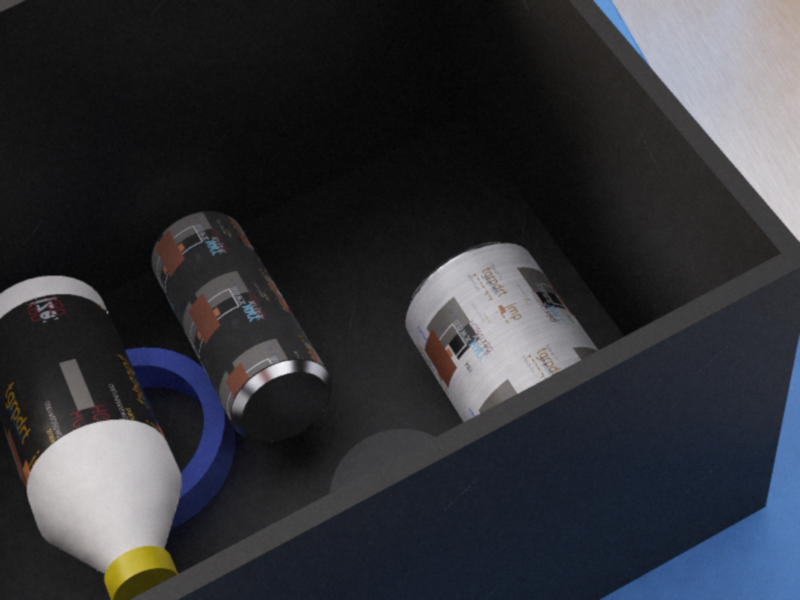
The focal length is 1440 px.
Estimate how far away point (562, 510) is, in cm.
57.7
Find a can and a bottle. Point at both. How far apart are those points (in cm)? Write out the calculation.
Can: pixel (240, 327), depth: about 70.5 cm
Bottle: pixel (85, 434), depth: about 63.9 cm
Offset across the image: about 7.7 cm
Depth offset = 70.5 - 63.9 = 6.6 cm
Total distance = sqrt(offset across the image^2 + depth offset^2) = sqrt(7.7^2 + 6.6^2) = 10.1 cm
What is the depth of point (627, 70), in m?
0.57
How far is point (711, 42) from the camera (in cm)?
171.1
